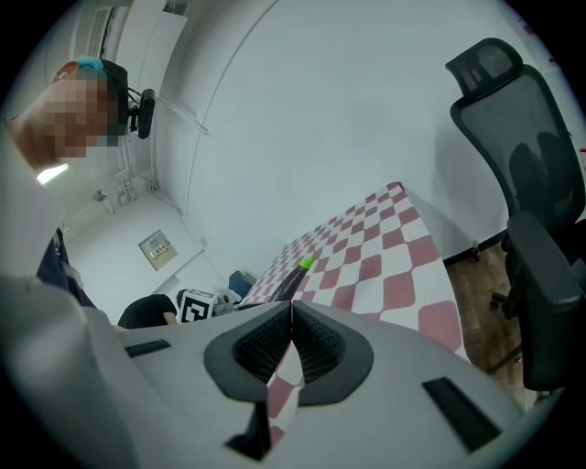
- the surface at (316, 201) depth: 92 centimetres
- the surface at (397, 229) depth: 36 centimetres
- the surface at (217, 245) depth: 200 centimetres
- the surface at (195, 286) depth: 193 centimetres
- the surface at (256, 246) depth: 152 centimetres
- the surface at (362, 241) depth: 46 centimetres
